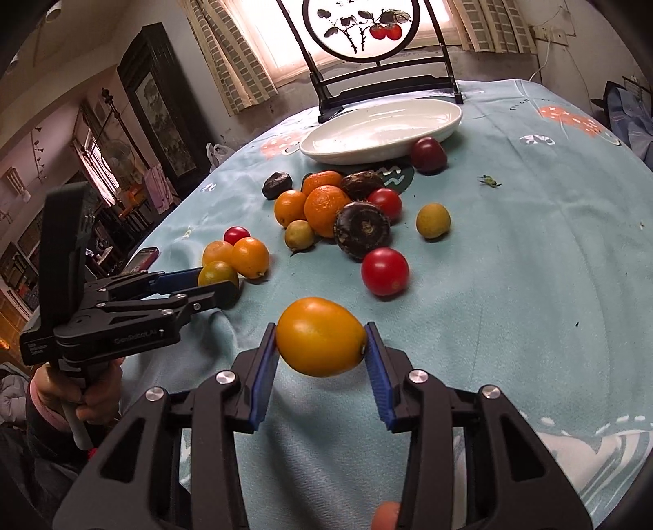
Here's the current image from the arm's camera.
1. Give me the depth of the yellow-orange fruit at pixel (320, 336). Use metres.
Maybe 0.100 m.
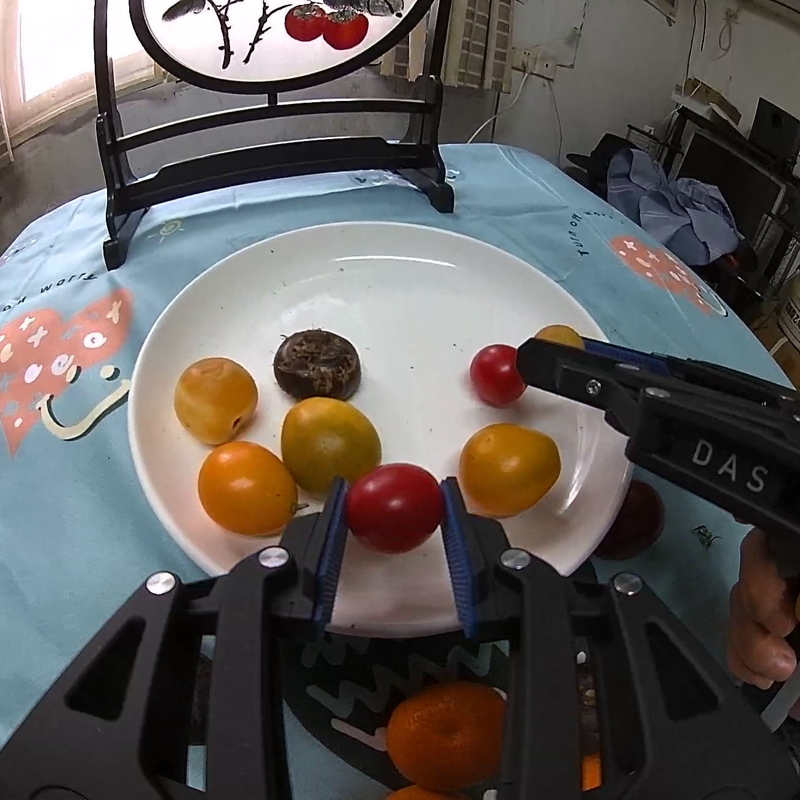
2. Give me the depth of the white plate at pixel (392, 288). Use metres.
Maybe 0.252 m.
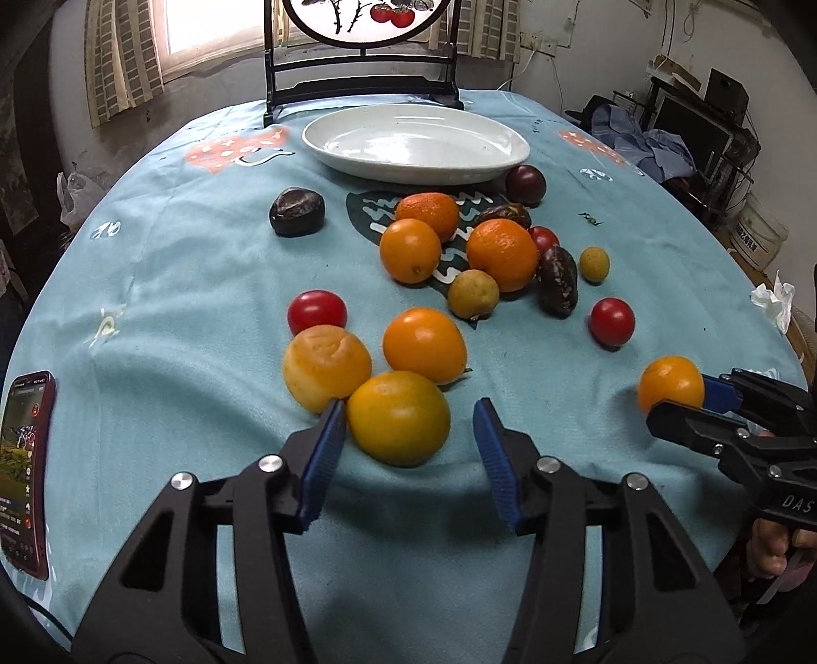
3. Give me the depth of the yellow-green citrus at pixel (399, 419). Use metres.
Maybe 0.106 m.
